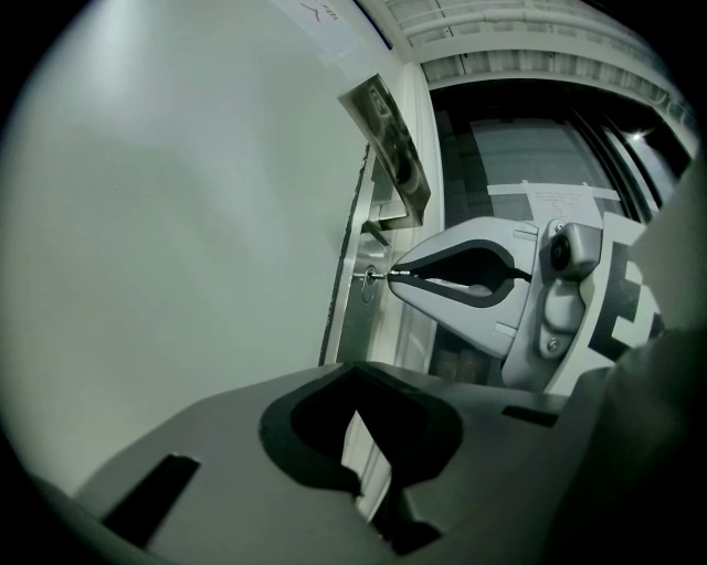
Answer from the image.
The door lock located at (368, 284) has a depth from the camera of 165 millimeters.
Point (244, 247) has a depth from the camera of 81 millimeters.
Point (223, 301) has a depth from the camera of 73 millimeters.
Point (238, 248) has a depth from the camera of 78 millimeters.
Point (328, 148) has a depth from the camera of 123 millimeters.
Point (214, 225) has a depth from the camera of 67 millimeters.
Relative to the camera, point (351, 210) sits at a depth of 155 millimeters.
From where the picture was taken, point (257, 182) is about 81 millimeters away.
